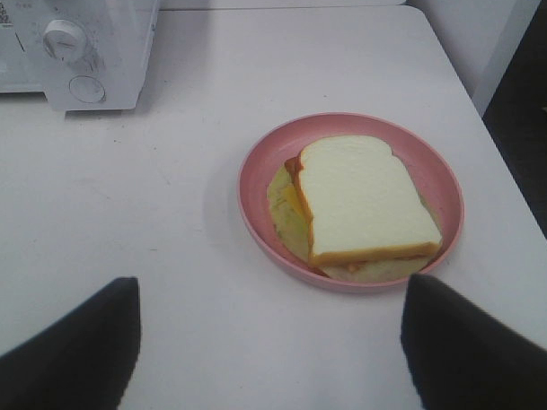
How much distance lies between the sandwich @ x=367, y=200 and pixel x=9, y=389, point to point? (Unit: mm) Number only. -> 341
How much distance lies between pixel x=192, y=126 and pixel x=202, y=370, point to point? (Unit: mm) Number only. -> 276
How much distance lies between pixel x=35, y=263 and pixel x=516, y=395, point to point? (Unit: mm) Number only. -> 415
